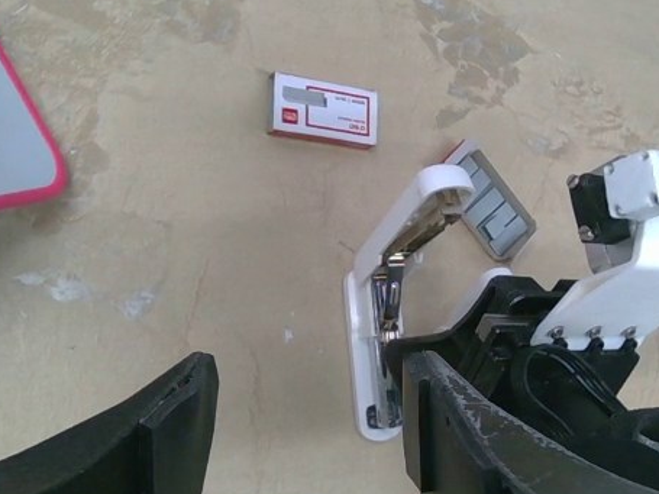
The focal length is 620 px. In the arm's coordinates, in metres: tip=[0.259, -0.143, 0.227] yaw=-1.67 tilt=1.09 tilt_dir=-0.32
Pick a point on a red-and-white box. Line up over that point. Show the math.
Red-and-white box: pixel (325, 110)
Spot straight below the gripper: (178, 382)
Offset right in the picture ≈ 0.075 m
Offset up in the picture ≈ 0.165 m
Picture right, in the arm's axes = (cos(yaw), sin(yaw)) = (cos(-1.67), sin(-1.67)) = (-0.099, -0.995)
Picture up, in the arm's axes = (-sin(yaw), cos(yaw)) = (0.995, -0.099)
Move = offset right * picture right + offset up * picture up = 0.075 * (-0.099, -0.995) + 0.165 * (0.995, -0.099) = (0.157, -0.091) m
Target = tip + move = (0.259, -0.143) + (0.157, -0.091) = (0.416, -0.234) m
Distance to move = sqrt(0.157^2 + (-0.091)^2) = 0.181 m
Lined up before the move (within 0.02 m)? 0.181 >= 0.02, so no
